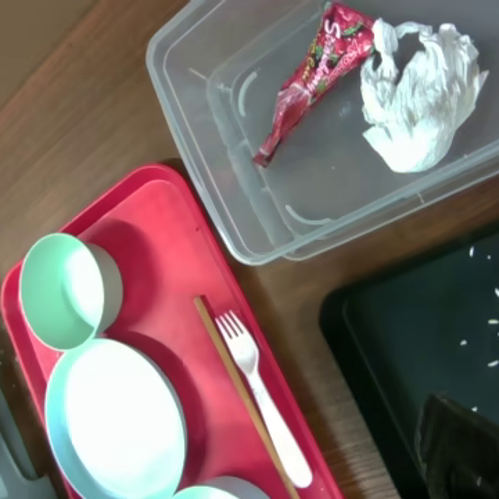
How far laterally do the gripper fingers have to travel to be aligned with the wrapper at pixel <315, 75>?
Right 87 mm.
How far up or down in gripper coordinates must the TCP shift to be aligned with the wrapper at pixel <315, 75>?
Up 49 mm.
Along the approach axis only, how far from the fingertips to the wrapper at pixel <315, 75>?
303 mm.
